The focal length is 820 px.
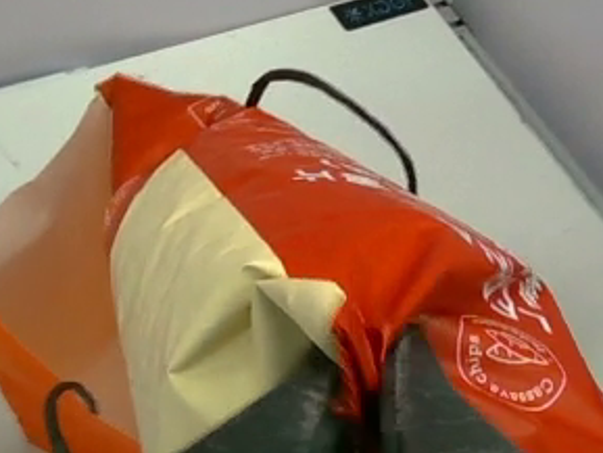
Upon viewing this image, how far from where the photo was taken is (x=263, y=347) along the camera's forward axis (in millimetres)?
136

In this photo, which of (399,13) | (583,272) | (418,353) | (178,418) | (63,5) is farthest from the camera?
(399,13)

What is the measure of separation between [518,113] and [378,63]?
15.1 cm

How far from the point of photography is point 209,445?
0.090 metres

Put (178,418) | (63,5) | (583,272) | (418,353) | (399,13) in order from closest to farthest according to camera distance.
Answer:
(418,353) → (178,418) → (63,5) → (583,272) → (399,13)

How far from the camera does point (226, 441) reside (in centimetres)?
9.1

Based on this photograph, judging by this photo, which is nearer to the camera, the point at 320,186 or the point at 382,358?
the point at 382,358

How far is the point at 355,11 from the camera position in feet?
2.721

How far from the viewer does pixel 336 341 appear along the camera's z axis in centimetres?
12.4

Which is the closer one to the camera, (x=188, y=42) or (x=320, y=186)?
(x=320, y=186)

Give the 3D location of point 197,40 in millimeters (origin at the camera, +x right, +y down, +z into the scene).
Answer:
(-93, -169, 767)

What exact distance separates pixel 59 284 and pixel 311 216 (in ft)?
0.637

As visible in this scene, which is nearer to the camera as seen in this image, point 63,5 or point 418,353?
point 418,353

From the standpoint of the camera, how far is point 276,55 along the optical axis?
77.7 cm

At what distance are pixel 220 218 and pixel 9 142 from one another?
1.809 feet

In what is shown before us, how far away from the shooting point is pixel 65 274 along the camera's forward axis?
31.9cm

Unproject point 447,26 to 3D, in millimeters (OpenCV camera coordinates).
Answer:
(153, -209, 849)

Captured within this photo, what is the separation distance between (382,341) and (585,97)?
2.398 feet

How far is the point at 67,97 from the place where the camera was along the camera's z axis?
704mm

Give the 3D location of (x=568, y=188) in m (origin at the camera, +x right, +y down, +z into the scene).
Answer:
(0.259, -0.037, 0.771)

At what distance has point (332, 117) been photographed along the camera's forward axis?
752 millimetres

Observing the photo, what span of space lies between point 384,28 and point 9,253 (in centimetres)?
57.2

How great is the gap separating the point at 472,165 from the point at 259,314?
648 millimetres
